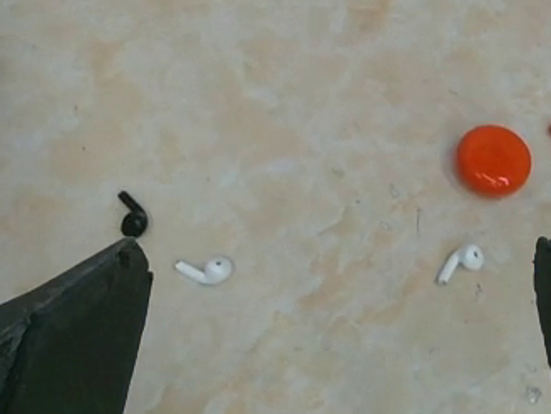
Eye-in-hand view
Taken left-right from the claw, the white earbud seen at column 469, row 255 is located 7.7 cm right.
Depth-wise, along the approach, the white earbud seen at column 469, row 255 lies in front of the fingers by 13.6 cm.
